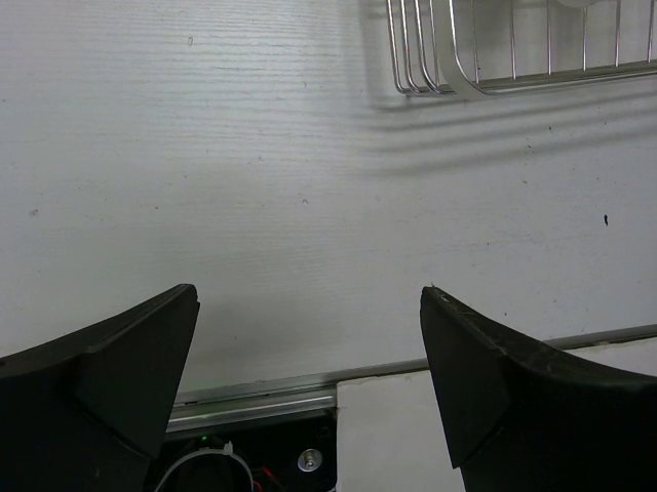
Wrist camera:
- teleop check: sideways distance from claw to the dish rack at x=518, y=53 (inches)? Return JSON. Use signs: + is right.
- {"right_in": 6}
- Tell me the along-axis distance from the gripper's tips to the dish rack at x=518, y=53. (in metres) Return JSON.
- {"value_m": 0.22}
